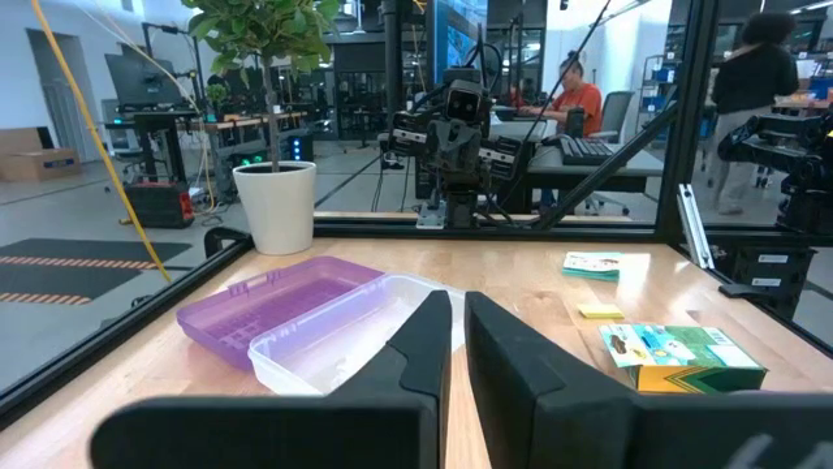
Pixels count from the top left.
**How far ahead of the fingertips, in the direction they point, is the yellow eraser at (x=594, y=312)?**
34.3 cm

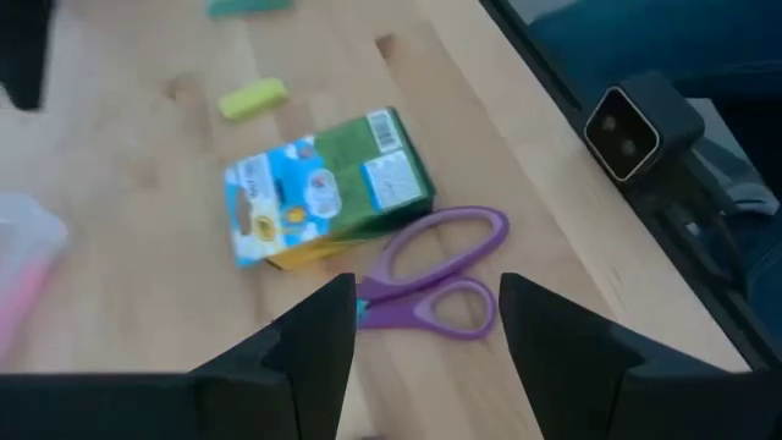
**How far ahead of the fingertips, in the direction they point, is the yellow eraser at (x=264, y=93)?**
22.1 cm

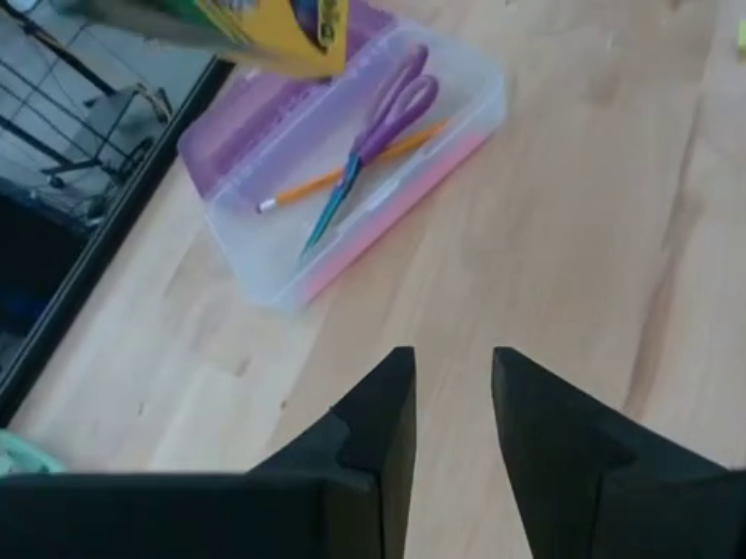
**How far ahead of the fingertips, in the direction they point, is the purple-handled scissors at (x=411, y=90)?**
28.4 cm

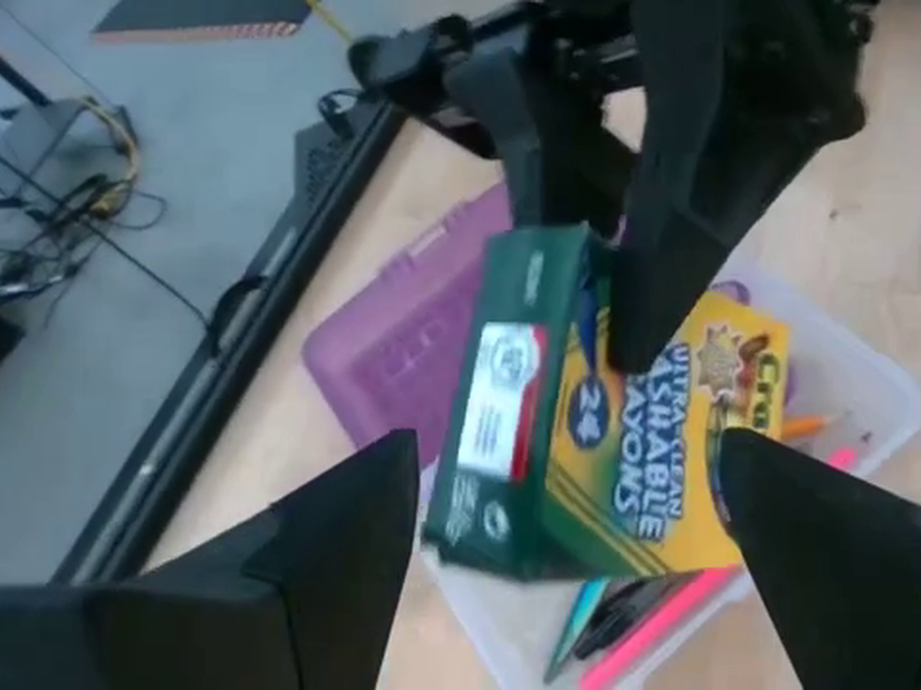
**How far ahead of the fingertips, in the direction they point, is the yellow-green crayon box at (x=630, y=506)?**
2.0 cm

